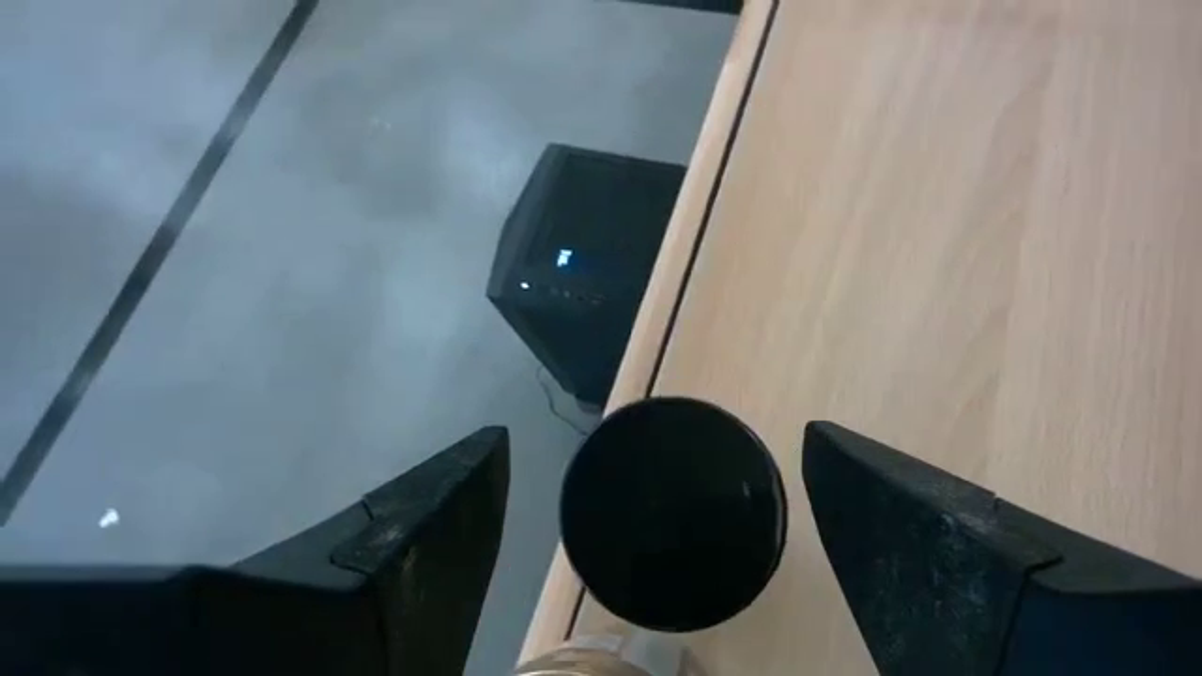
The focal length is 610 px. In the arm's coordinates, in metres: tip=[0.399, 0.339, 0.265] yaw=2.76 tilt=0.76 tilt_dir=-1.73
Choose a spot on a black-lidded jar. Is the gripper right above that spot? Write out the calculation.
Black-lidded jar: at (671, 511)
Where the gripper would land: (668, 460)
Gap right in the image ≈ 0.001 m
Gap up in the image ≈ -0.009 m
Image right, in the arm's axes = (cos(yaw), sin(yaw)) = (cos(2.76), sin(2.76)) = (-0.928, 0.372)
Image up, in the arm's axes = (-sin(yaw), cos(yaw)) = (-0.372, -0.928)
Move = gap right * image right + gap up * image up = 0.001 * (-0.928, 0.372) + (-0.009) * (-0.372, -0.928) = (0.002, 0.009) m
New position = tip + move = (0.399, 0.339) + (0.002, 0.009) = (0.401, 0.348) m
Distance to move = sqrt(0.002^2 + 0.009^2) = 0.009 m
Lined up (within 0.02 m)? 0.009 < 0.02, so yes
